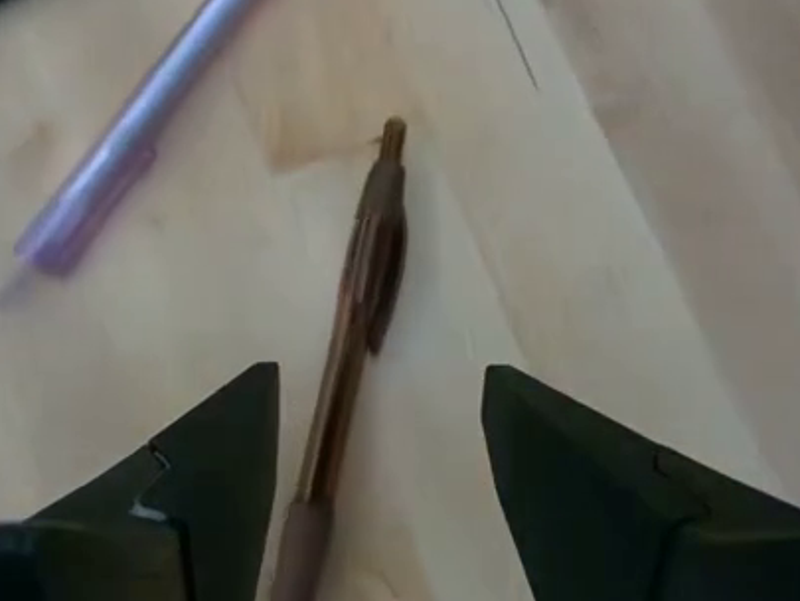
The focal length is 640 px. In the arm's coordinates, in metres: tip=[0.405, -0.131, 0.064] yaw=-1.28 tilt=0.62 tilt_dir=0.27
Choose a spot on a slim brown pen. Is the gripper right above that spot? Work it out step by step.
Slim brown pen: at (356, 303)
Spot straight below the gripper: (364, 412)
Error right in the picture ≈ -0.002 m
Error up in the picture ≈ 0.028 m
Picture right, in the arm's axes = (cos(yaw), sin(yaw)) = (cos(-1.28), sin(-1.28)) = (0.287, -0.958)
Picture up, in the arm's axes = (-sin(yaw), cos(yaw)) = (0.958, 0.287)
Move = error right * picture right + error up * picture up = -0.002 * (0.287, -0.958) + 0.028 * (0.958, 0.287) = (0.026, 0.010) m
New position = tip + move = (0.405, -0.131) + (0.026, 0.010) = (0.431, -0.121) m
Length of the move = sqrt(0.026^2 + 0.010^2) = 0.028 m
Lined up (within 0.02 m)? 0.028 >= 0.02, so no
